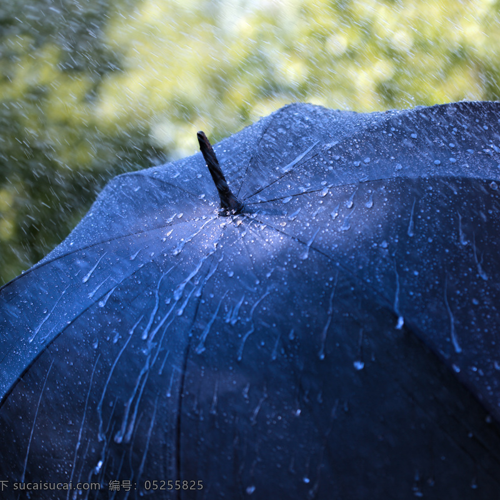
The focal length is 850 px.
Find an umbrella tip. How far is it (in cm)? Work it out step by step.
Position in the image: (219, 176)
Endpoints: (198, 131), (235, 213)
Size in the image = √((235 - 198)² + (213 - 131)²) = 90 px
True size ≈ 7.0 cm
Distance = focal length · true size / size in the image = 850 · 7.0 / 90 = 66.1 cm
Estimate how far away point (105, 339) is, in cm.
67.2
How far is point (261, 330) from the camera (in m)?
0.621
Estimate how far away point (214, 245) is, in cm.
66.2
